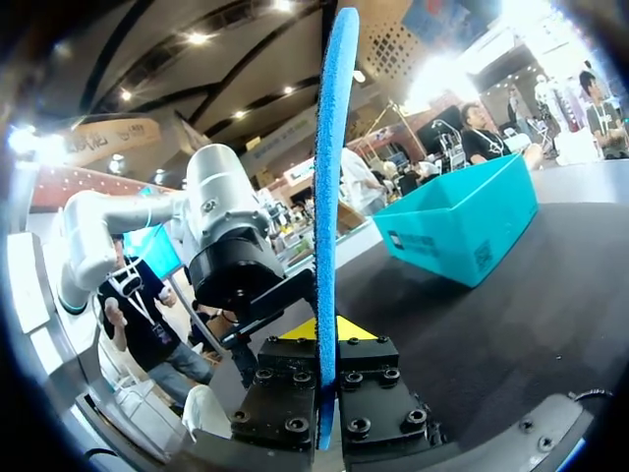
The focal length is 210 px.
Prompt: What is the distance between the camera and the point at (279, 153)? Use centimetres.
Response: Approximately 645.9 centimetres.

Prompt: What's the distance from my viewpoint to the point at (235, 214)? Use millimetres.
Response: Approximately 215 millimetres.

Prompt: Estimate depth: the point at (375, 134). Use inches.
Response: Approximately 229.1 inches.

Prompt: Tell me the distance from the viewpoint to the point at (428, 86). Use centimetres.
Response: Approximately 417.2 centimetres.

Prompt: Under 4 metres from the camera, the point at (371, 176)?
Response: Yes.

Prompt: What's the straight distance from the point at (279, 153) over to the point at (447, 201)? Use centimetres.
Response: Approximately 681.4 centimetres.

